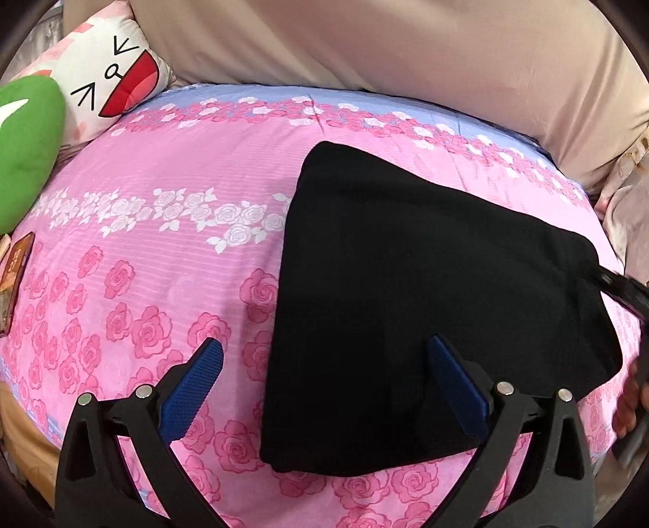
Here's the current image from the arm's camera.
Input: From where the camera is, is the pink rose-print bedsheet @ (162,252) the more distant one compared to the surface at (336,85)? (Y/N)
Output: N
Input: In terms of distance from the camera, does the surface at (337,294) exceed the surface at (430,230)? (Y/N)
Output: N
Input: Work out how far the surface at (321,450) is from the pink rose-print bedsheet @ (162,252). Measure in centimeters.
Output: My estimate is 19.2 centimetres.
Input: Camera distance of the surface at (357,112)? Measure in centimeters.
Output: Maybe 38.6 centimetres.
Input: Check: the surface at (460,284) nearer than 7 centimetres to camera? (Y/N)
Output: N
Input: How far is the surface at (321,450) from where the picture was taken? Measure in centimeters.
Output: It's roughly 10.0 centimetres from the lens.
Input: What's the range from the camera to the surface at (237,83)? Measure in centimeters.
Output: I'd estimate 45.1 centimetres.
